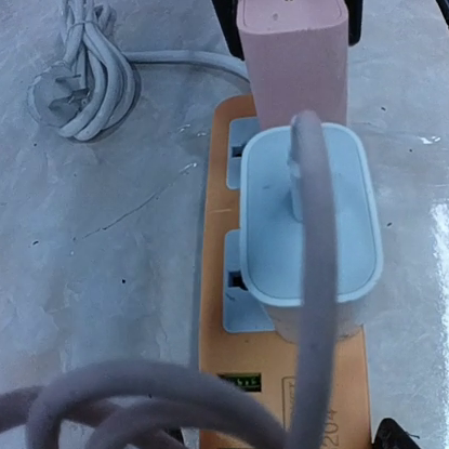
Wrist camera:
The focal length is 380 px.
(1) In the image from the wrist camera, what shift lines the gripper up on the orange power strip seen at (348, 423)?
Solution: Right by 19 millimetres, up by 2 millimetres.
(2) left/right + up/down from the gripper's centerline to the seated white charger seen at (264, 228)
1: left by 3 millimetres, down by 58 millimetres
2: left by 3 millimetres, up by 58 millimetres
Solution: 2
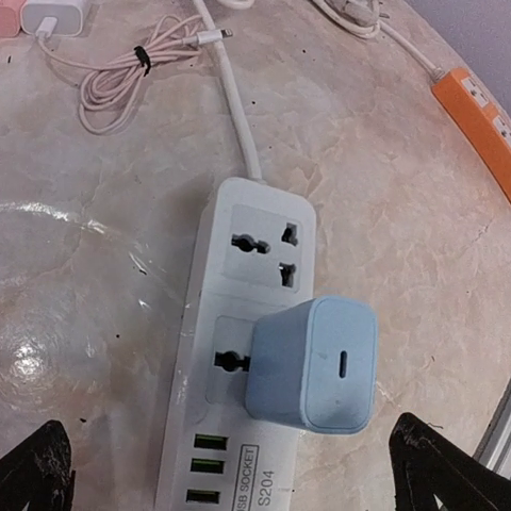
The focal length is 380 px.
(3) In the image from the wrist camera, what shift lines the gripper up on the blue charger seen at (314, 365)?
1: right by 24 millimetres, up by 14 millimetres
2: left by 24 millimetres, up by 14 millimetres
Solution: 1
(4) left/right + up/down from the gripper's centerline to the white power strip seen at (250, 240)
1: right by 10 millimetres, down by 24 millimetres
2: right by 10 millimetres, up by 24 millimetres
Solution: 2
